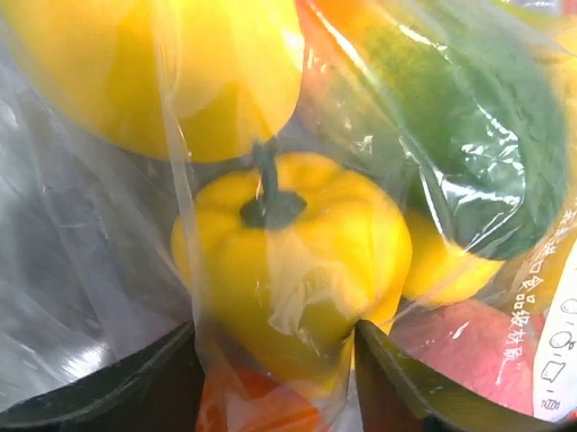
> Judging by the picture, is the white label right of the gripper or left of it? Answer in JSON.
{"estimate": "right"}
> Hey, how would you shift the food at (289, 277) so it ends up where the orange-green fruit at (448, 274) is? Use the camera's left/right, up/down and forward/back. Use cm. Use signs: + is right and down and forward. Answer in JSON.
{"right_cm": 5.6, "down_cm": -0.1, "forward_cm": 3.2}
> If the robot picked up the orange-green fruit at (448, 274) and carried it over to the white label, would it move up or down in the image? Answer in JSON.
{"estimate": "down"}
